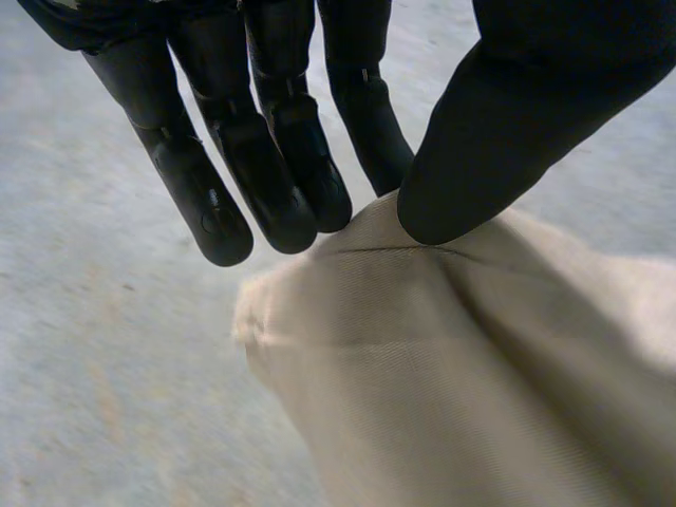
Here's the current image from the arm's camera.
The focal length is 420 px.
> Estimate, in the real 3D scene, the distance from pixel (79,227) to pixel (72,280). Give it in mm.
90 mm.
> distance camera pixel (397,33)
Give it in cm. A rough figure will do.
87 cm.
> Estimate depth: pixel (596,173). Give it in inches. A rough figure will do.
28 in.
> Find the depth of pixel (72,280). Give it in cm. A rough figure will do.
60 cm.
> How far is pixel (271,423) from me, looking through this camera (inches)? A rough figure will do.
20 in.
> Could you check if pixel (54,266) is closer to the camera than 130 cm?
Yes.
